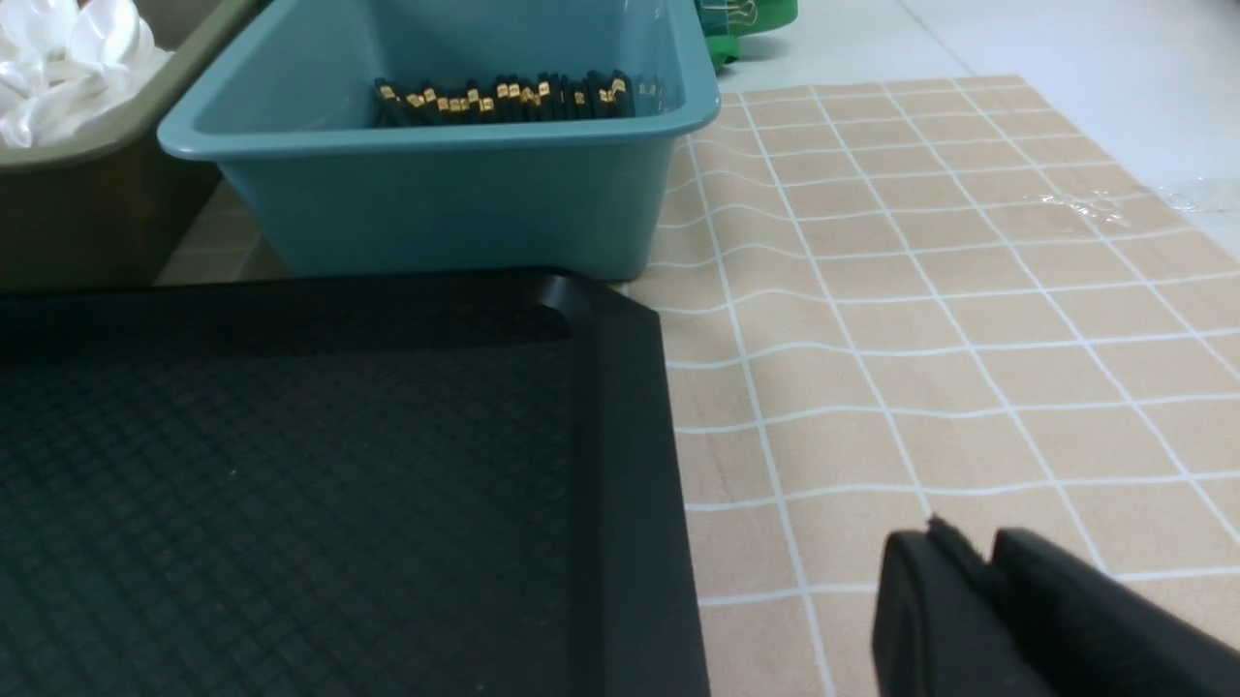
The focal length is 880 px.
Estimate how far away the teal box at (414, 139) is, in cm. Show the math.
Physical size ≈ 20.1 cm
Edge pixels: (160, 139), (675, 139)
Apparent size = 675 − 160 = 515 px
Distance = focal length × physical size ÷ apparent size = 880 × 20.1 ÷ 515 = 34.3 cm
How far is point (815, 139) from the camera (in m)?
0.500
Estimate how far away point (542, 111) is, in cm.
51.8
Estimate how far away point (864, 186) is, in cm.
45.8
